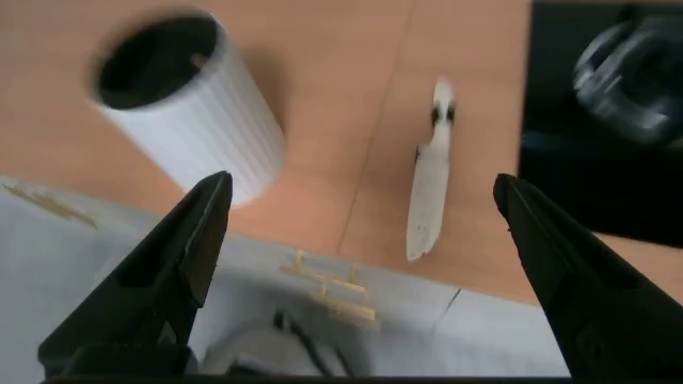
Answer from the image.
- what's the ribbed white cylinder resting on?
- the wooden surface
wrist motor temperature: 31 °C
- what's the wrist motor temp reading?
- The wrist motor is at 31 °C.
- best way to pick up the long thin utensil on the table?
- grip it by the handle
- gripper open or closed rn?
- The gripper is open.
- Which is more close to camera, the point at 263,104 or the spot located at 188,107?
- the spot located at 188,107
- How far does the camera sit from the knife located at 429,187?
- 45.8 centimetres
